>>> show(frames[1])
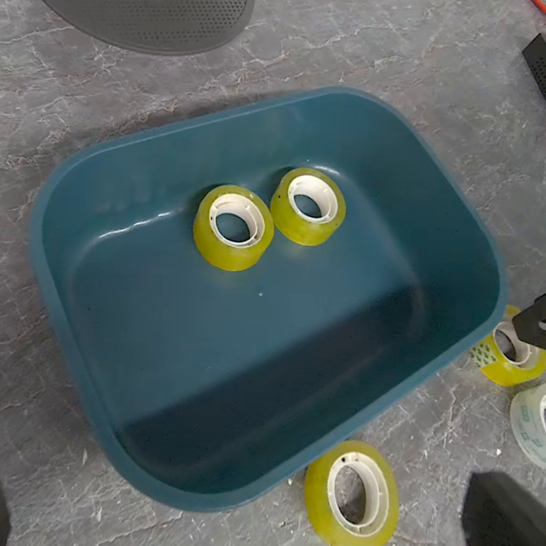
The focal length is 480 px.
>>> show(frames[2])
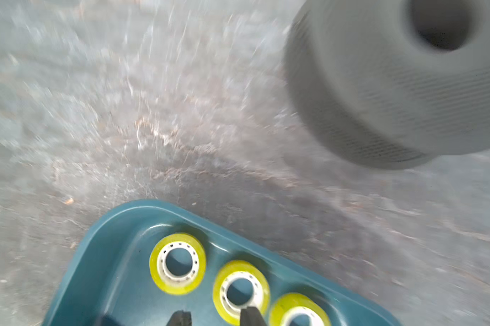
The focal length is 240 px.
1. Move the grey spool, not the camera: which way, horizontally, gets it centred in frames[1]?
Right.
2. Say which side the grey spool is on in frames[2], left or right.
Right.
